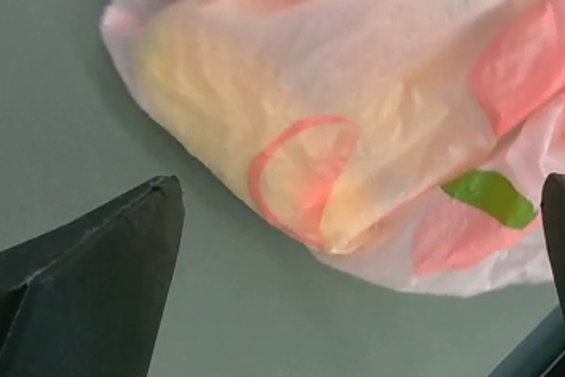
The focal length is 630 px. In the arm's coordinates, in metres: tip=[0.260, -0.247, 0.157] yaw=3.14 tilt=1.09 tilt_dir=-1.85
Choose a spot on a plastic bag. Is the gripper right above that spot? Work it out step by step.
Plastic bag: pixel (403, 5)
Where the gripper would land: (257, 196)
Gap right in the image ~ 0.033 m
Gap up in the image ~ 0.061 m
Image right, in the arm's axes = (cos(yaw), sin(yaw)) = (cos(3.14), sin(3.14)) = (-1.000, 0.002)
Image up, in the arm's axes = (-sin(yaw), cos(yaw)) = (-0.002, -1.000)
Move = gap right * image right + gap up * image up = 0.033 * (-1.000, 0.002) + 0.061 * (-0.002, -1.000) = (-0.033, -0.061) m
Target = tip + move = (0.260, -0.247) + (-0.033, -0.061) = (0.227, -0.308) m
Distance to move = sqrt((-0.033)**2 + (-0.061)**2) = 0.069 m
Lined up (within 0.02 m)? 0.069 >= 0.02, so no
